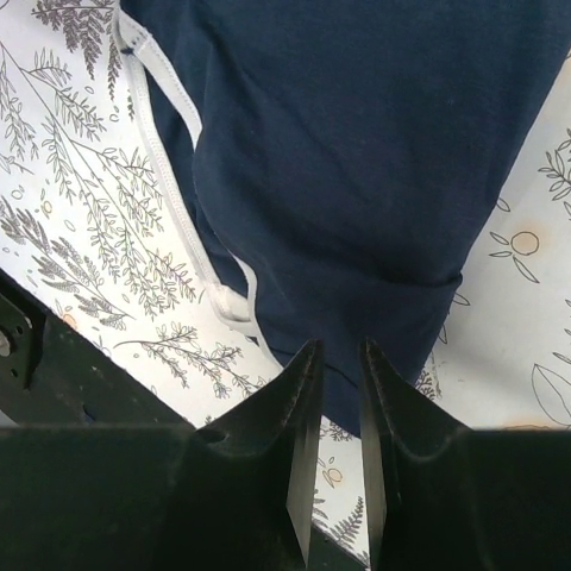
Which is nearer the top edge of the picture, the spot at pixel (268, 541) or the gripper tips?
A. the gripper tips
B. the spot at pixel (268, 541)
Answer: A
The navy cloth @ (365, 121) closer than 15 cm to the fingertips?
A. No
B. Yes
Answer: B
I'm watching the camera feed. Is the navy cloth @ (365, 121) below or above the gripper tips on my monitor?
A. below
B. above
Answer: B
